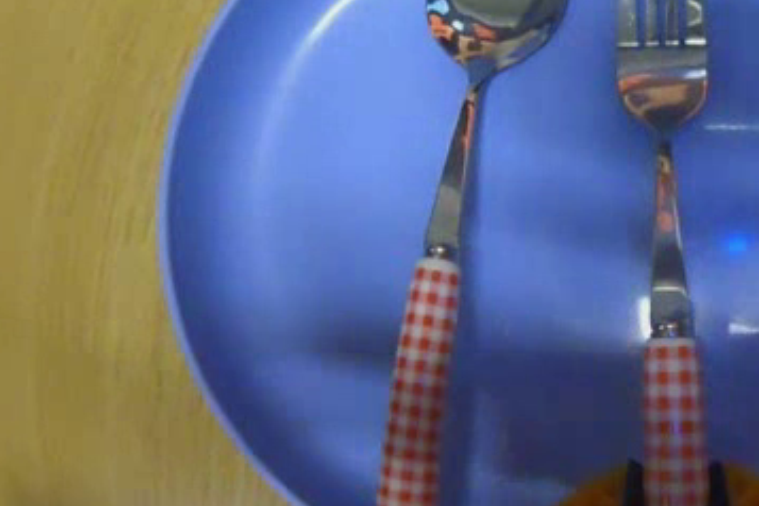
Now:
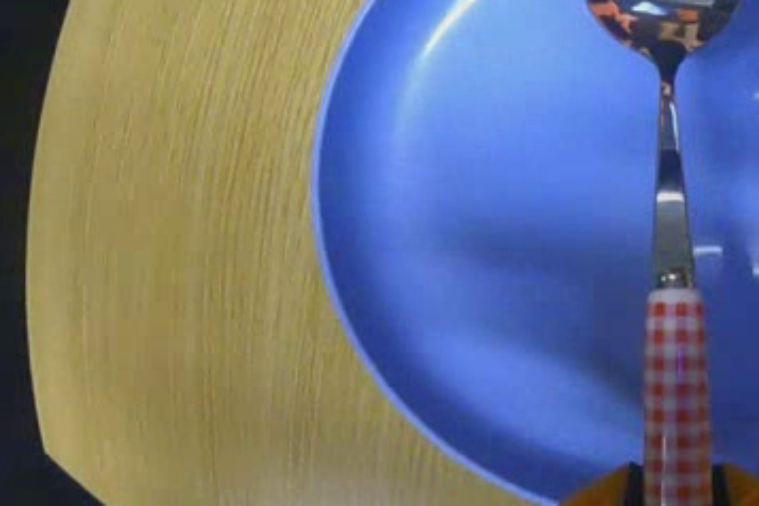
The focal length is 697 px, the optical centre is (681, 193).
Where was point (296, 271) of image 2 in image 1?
[140, 303]
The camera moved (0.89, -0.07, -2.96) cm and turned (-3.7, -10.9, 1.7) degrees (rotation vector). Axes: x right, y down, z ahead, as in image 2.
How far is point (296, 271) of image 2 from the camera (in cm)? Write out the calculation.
Same point in image 1: (140, 303)
Lens distortion: too large to triangulate
Depth by eye ≈ 22.6 cm
